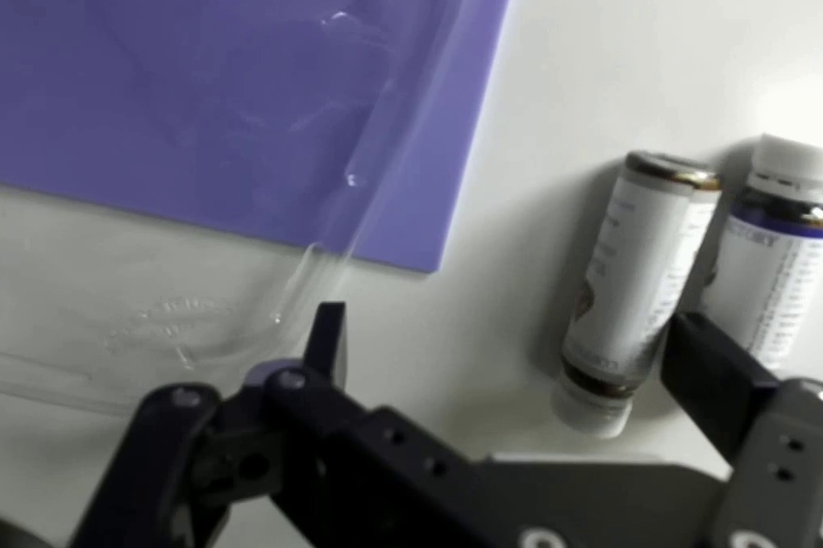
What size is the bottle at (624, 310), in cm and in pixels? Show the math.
Actual size: about 7.7 cm
Opposite edges: (582, 431), (678, 158)
Apparent size = sqrt((678 - 582)^2 + (431 - 158)^2) = 289 px
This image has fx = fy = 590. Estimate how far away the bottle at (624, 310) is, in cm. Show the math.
Depth = focal length * actual size / apparent size = 590 * 7.7 / 289 = 15.7 cm
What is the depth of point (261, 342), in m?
0.185
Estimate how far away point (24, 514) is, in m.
0.222
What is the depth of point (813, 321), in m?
0.171
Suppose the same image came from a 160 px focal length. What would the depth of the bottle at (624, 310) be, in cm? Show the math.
Depth = focal length * actual size / apparent size = 160 * 7.7 / 289 = 4.3 cm
